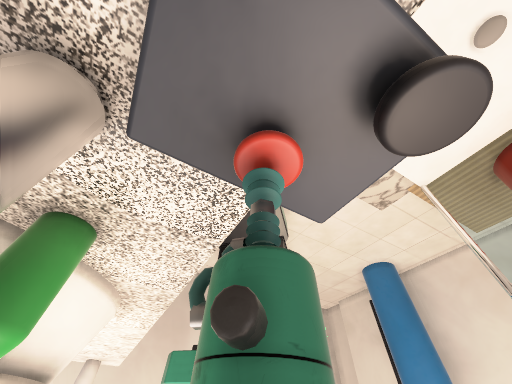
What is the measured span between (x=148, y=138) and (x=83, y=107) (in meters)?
0.052

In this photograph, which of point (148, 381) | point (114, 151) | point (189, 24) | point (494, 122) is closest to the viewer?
point (189, 24)

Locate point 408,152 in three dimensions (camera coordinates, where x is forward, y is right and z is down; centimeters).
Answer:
(11.5, 8.3, -2.1)

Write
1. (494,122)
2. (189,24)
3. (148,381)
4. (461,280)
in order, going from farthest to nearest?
(461,280)
(148,381)
(494,122)
(189,24)

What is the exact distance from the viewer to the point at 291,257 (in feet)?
0.229

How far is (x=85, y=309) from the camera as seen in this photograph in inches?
14.33

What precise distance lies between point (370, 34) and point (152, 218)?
0.279 metres

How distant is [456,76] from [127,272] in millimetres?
467

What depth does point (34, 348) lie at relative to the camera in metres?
0.305

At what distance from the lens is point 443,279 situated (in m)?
1.792

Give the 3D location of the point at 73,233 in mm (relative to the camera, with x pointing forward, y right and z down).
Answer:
(261, -225, 51)

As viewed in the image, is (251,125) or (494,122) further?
(494,122)

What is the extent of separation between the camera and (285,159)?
127 millimetres

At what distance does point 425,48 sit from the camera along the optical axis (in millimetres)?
107

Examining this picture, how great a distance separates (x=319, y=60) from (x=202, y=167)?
4.01 inches

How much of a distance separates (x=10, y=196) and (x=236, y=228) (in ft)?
3.969

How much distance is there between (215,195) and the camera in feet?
0.800

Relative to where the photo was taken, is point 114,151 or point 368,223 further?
point 368,223

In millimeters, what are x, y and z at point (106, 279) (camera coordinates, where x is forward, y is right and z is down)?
(397, -281, 164)

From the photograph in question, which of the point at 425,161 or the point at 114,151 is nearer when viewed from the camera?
the point at 114,151

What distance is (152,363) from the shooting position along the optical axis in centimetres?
159.5

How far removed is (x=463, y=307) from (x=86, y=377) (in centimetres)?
241.2

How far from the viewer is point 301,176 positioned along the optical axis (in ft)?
0.535
